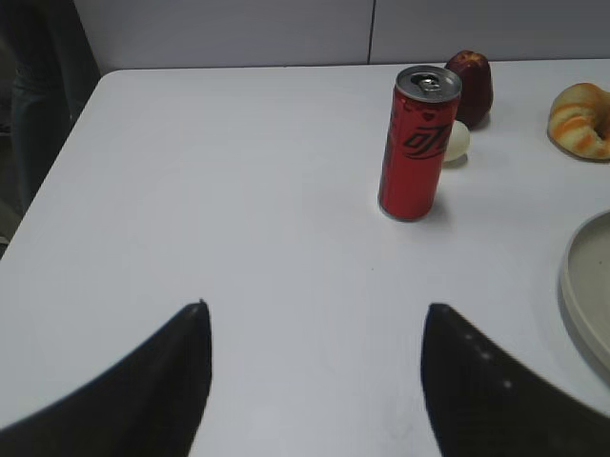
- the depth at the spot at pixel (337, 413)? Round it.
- 31cm
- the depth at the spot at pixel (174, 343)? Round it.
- 9cm
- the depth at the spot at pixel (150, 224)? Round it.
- 44cm
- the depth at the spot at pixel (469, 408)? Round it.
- 9cm
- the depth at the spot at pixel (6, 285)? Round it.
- 39cm
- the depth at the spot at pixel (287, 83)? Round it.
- 63cm
